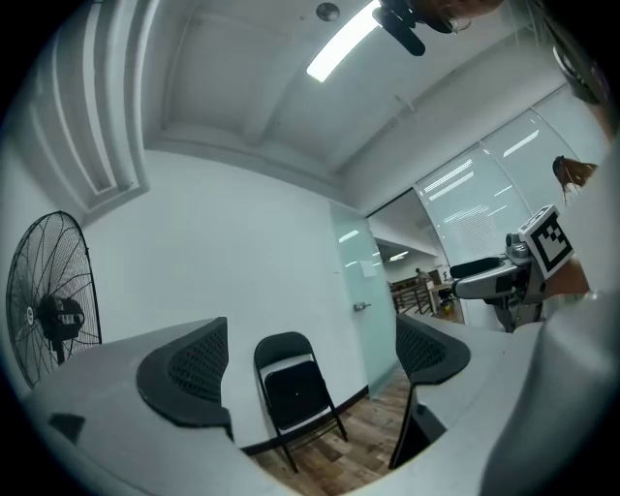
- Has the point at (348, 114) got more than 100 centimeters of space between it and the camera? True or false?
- True.
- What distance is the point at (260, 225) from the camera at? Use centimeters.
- 124.7 centimeters.
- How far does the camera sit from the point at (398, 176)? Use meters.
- 1.866 meters.
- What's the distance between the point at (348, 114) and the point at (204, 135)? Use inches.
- 77.7 inches.
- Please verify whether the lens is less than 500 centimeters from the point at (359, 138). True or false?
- True.
